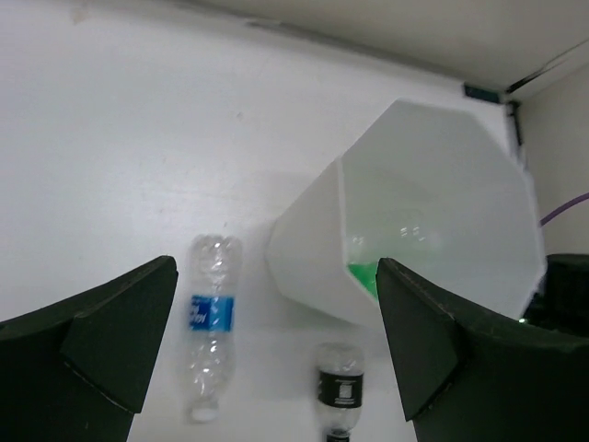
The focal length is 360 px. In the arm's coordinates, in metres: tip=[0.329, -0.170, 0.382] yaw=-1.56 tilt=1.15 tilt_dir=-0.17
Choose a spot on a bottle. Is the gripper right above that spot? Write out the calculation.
Bottle: at (215, 269)
Where the gripper would land: (181, 295)
Gap right in the image ≈ 0.044 m
Gap up in the image ≈ 0.038 m
Image right, in the arm's axes = (cos(yaw), sin(yaw)) = (cos(-1.56), sin(-1.56)) = (0.011, -1.000)
Image up, in the arm's axes = (-sin(yaw), cos(yaw)) = (1.000, 0.011)
Move = gap right × image right + gap up × image up = 0.044 × (0.011, -1.000) + 0.038 × (1.000, 0.011) = (0.038, -0.044) m
Goal = tip + move = (0.329, -0.170) + (0.038, -0.044) = (0.367, -0.214) m
Distance to move = √(0.038² + (-0.044)²) = 0.058 m
Lined up (within 0.02 m)? 0.058 ≥ 0.02, so no
